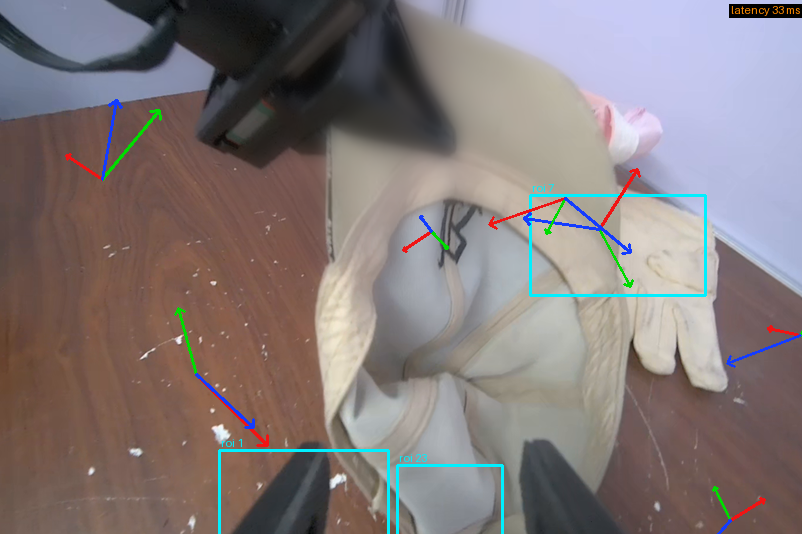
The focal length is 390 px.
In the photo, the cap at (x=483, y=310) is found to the right of the gripper.
